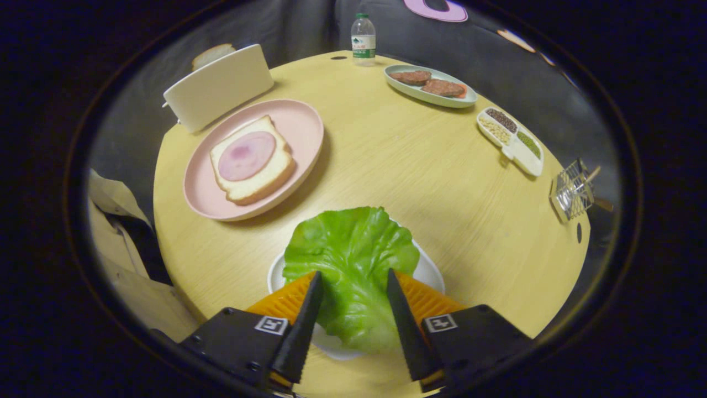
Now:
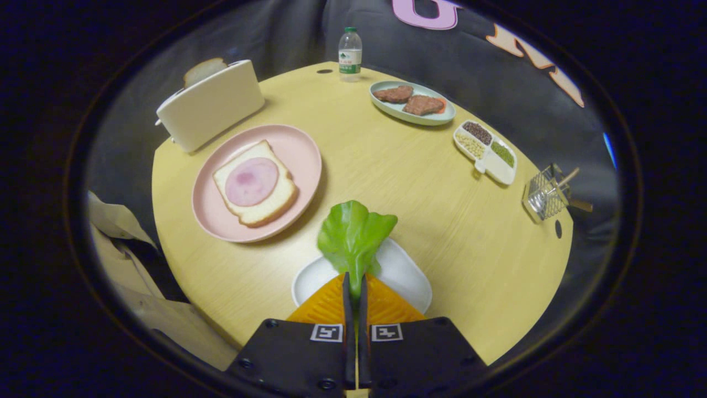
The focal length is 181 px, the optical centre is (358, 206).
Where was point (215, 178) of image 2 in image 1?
[211, 154]
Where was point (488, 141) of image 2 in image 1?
[513, 130]
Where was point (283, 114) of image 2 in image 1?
[292, 94]
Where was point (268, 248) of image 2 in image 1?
[259, 228]
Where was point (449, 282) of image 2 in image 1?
[470, 284]
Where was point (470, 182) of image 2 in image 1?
[497, 168]
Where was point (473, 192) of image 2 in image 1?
[500, 180]
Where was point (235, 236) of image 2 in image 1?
[220, 214]
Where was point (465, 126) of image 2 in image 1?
[488, 112]
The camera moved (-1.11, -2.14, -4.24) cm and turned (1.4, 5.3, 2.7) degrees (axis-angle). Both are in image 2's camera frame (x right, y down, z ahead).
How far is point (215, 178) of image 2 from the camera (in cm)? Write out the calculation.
Same point in image 1: (211, 154)
Lens distortion: too large to triangulate
Depth: about 20.4 cm
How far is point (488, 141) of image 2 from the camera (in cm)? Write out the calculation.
Same point in image 1: (513, 130)
Lens distortion: too large to triangulate
Depth: about 29.4 cm
